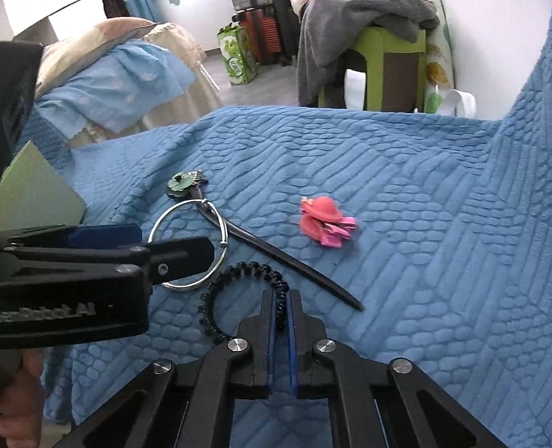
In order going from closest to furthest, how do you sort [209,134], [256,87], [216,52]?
[209,134], [256,87], [216,52]

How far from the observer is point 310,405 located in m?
0.10

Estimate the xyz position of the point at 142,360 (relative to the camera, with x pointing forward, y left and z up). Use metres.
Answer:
(0.121, 0.085, -0.085)

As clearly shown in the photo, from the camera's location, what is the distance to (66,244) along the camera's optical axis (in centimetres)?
10.9

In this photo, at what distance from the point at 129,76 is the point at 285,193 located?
608 millimetres

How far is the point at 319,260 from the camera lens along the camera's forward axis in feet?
0.47

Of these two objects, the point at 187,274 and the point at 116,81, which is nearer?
the point at 187,274

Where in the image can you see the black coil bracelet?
(240, 286)

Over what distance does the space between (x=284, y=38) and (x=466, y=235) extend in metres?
1.49

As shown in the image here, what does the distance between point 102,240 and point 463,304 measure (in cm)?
23.5

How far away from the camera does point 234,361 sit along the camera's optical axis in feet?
0.23

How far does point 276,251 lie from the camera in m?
0.15

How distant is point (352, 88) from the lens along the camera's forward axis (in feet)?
0.88

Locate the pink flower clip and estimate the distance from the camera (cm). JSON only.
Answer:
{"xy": [325, 221], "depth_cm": 14.1}

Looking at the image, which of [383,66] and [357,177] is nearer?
[357,177]

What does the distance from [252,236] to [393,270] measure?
90 mm

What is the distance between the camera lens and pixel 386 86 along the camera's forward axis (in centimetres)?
48.4

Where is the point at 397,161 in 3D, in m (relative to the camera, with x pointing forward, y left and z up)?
(0.180, -0.100, 0.052)

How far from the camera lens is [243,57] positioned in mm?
1149
